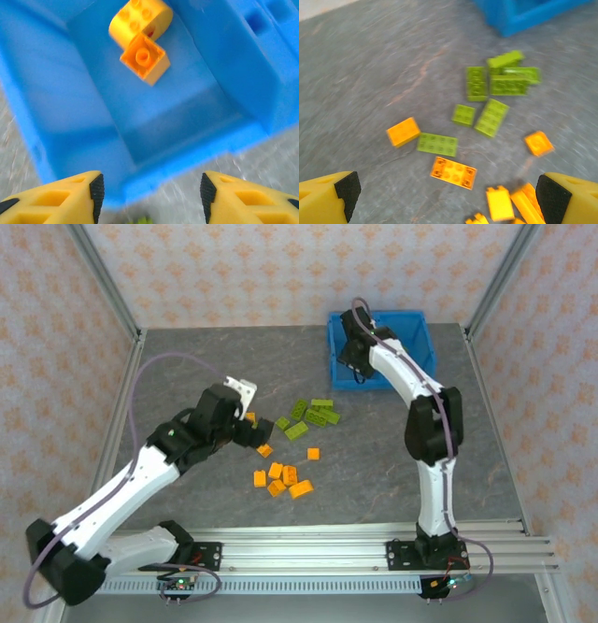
| offset from gripper axis to the square orange brick located at (144, 59) (millimeters; positive means right and up) | -7, +40 |
| the bin located at (56, 94) in-plane gripper correction (millimeters; positive means right and up) | -81, +18 |
| depth reading for the square orange brick located at (144, 59) (millimeters) | 175 |
| the bin located at (56, 94) approach depth from the fingertips (millimeters) | 75 |
